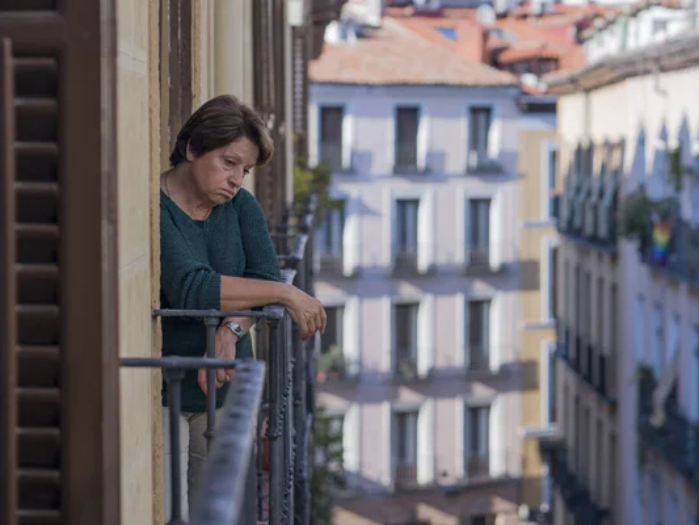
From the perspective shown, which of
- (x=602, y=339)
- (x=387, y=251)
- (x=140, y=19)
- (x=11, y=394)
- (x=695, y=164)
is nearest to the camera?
(x=11, y=394)

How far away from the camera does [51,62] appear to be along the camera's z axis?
2858mm

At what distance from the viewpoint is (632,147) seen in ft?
106

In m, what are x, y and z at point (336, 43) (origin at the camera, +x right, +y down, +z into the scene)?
(-0.30, -5.06, 43.00)

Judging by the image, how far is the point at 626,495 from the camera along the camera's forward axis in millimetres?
32503

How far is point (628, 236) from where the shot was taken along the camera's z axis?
2961 cm

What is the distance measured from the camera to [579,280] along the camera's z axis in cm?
3860

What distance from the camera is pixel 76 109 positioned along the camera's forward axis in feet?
9.47

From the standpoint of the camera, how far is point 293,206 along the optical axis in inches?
623

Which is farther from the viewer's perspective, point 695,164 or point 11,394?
point 695,164

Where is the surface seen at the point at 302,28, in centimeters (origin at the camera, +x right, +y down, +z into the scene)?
(-46, -228, 1807)

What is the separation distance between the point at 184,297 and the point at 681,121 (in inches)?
939

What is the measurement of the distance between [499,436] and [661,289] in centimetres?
1505

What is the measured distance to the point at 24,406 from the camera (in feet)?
9.50

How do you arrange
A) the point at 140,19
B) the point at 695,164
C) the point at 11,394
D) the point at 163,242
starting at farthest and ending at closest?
the point at 695,164 → the point at 163,242 → the point at 140,19 → the point at 11,394

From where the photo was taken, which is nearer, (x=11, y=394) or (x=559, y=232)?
(x=11, y=394)

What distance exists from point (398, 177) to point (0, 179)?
40.3 meters

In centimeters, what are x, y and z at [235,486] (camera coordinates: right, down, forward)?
(-15, 30, 246)

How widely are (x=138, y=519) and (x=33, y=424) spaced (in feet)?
3.49

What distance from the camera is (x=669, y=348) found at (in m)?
28.5

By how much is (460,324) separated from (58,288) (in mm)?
40487

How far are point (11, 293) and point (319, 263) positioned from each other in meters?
38.5
